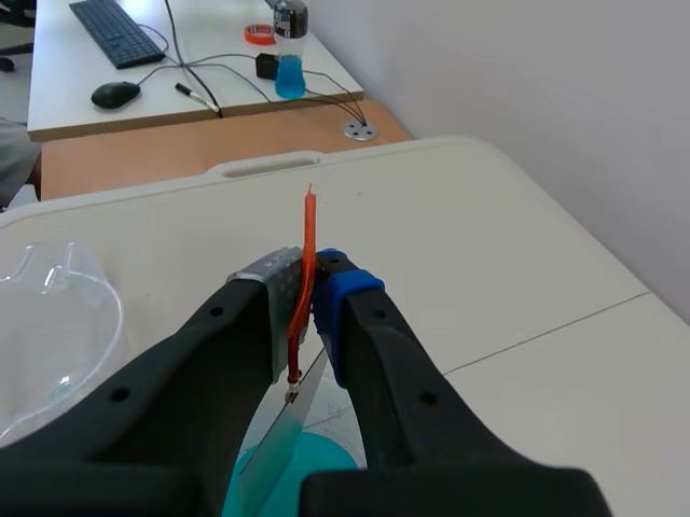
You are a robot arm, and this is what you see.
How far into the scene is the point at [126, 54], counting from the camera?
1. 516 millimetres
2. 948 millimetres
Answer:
2
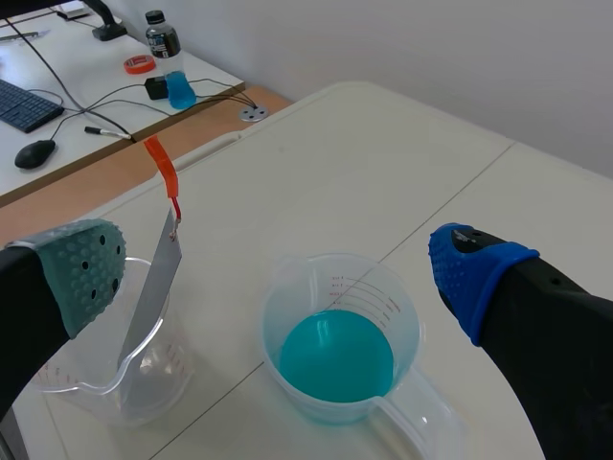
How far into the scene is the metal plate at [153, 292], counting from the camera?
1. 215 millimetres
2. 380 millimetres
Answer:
1
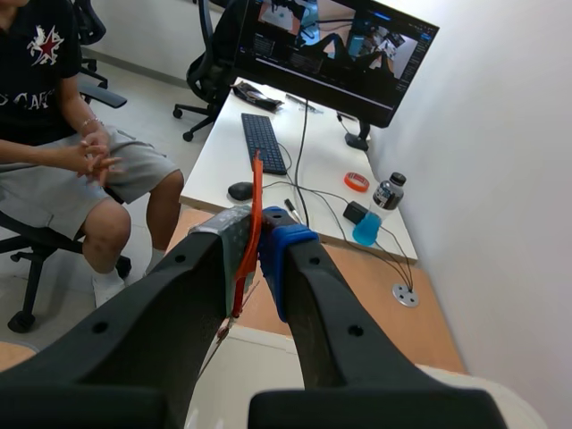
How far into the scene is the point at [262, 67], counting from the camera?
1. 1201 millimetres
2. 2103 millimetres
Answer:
1
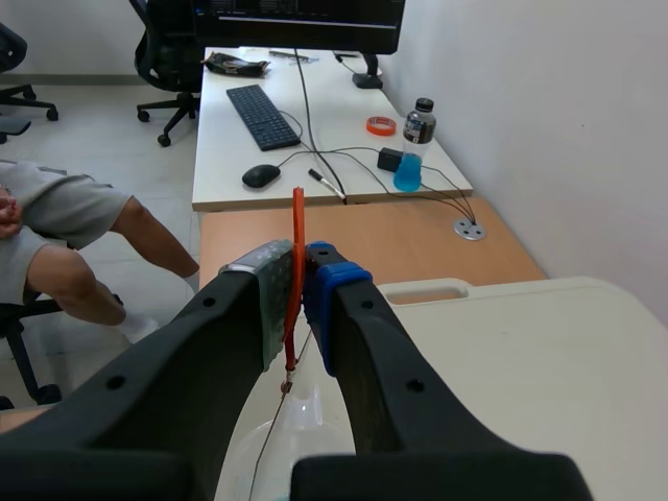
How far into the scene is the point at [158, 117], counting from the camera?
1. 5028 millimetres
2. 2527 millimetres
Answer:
2
